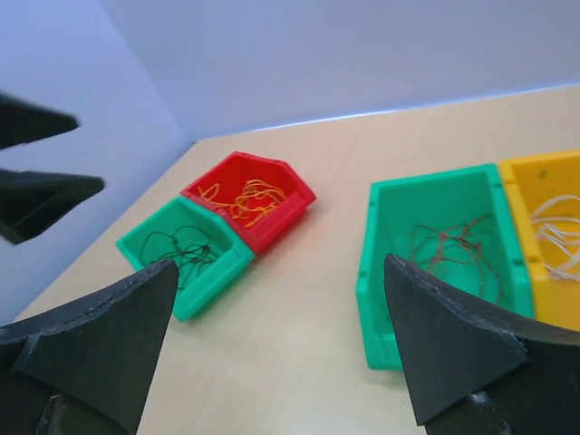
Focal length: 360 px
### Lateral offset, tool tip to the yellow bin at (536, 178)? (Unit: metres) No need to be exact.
0.22 metres right

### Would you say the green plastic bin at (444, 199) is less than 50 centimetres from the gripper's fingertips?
Yes

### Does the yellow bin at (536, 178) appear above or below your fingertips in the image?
Above

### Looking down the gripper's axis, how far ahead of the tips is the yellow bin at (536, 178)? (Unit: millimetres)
149 millimetres

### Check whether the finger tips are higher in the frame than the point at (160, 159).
No

